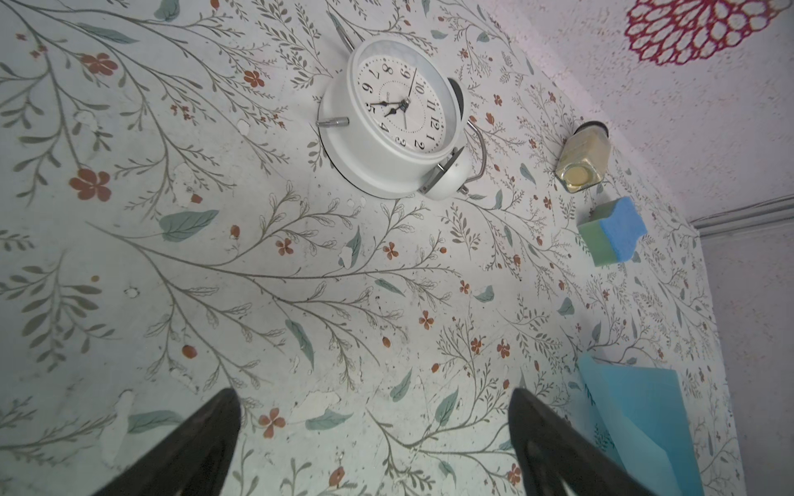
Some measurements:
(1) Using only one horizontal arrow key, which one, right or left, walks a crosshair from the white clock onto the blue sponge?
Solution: right
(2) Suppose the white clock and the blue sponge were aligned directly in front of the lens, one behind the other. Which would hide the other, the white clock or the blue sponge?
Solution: the white clock
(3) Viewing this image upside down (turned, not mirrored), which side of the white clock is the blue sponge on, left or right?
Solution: left
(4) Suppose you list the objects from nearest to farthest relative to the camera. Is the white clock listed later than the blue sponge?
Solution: no
